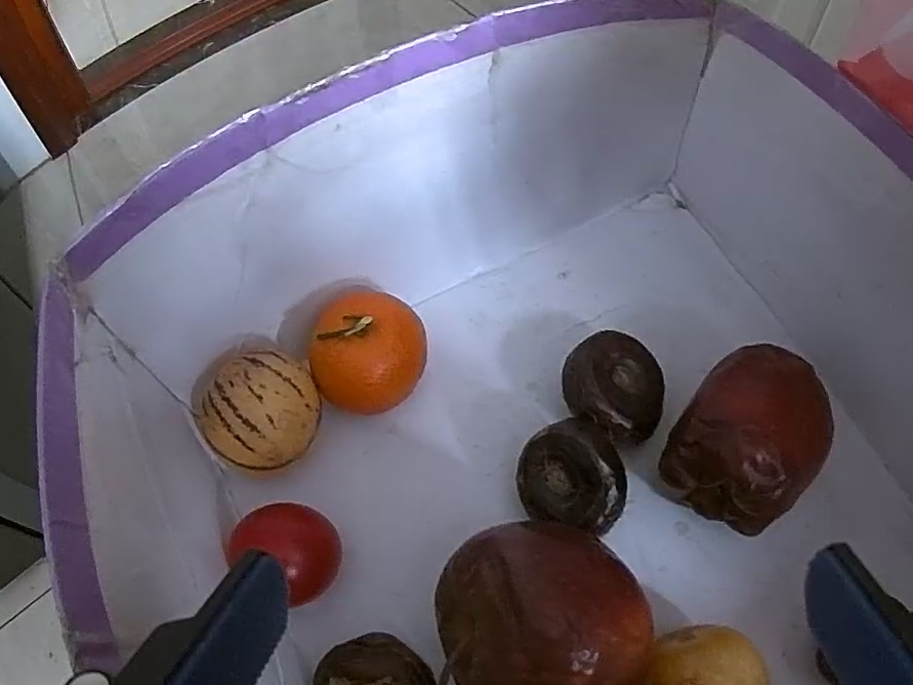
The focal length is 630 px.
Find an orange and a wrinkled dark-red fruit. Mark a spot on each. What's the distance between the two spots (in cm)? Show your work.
Orange: at (368, 352), depth ≈ 21.0 cm
Wrinkled dark-red fruit: at (747, 437), depth ≈ 19.1 cm
Difference across the image ≈ 12.7 cm
Depth difference = 21.0 − 19.1 = 1.9 cm
Straight-line distance = √(difference across the image² + depth difference²) = √(12.7² + 1.9²) = 12.8 cm
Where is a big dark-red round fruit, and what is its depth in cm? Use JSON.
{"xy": [542, 627], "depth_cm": 15.3}
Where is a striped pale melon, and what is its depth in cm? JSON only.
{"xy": [260, 411], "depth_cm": 19.3}
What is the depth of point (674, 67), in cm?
21.7
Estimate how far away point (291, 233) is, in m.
0.192
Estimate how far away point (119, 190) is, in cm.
86.6
